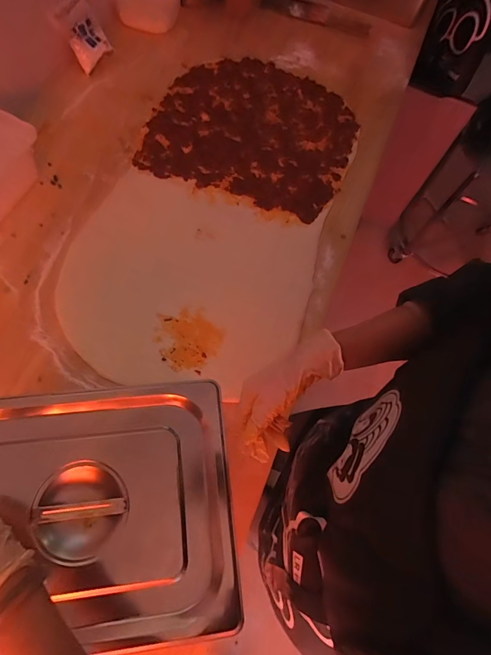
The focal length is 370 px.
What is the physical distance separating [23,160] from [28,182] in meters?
0.04

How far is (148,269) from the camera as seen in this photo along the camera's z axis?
0.74m

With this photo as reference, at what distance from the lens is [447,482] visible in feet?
0.69

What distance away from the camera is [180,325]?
69.8 centimetres

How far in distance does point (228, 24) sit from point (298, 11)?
446 millimetres

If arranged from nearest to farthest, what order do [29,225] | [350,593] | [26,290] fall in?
1. [350,593]
2. [26,290]
3. [29,225]

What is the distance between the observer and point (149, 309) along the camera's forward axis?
0.70 meters

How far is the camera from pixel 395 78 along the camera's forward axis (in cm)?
124.7

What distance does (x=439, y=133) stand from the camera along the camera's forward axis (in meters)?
1.57

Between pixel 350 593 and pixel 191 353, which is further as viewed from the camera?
pixel 191 353

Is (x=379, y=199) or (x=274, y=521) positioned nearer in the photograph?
(x=274, y=521)

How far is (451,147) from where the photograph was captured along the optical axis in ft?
5.42

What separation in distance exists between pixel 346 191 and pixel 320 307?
1.076ft

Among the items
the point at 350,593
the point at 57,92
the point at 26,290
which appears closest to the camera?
the point at 350,593

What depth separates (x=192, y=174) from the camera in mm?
881

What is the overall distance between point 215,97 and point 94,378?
83.9cm

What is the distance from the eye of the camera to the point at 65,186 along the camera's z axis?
2.749ft

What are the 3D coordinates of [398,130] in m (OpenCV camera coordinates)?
(0.601, -0.770, 1.525)

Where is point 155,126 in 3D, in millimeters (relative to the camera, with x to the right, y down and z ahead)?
(-225, -499, 947)

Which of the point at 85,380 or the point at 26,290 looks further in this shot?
the point at 26,290

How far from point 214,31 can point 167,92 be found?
33.0 cm

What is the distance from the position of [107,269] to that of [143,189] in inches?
8.87

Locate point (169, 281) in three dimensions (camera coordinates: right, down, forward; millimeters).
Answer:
(-150, -90, 733)
